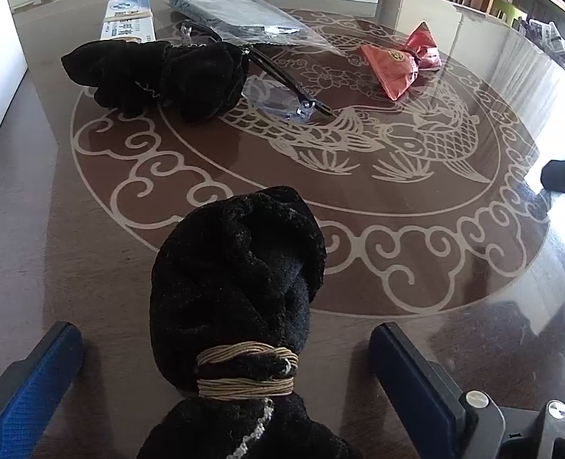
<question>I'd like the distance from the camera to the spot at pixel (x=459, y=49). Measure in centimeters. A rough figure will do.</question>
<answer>Approximately 34 cm</answer>
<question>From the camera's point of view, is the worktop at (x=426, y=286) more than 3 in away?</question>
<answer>Yep</answer>
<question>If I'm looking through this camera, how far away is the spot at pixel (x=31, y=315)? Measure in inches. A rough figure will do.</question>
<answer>Approximately 4 in</answer>
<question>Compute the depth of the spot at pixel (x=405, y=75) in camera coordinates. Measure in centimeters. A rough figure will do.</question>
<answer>Approximately 22 cm</answer>
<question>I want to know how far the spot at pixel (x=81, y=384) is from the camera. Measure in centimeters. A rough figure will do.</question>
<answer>Approximately 10 cm</answer>
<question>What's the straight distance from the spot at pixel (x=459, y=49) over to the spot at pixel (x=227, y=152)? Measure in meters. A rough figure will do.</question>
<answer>Approximately 0.36 m</answer>
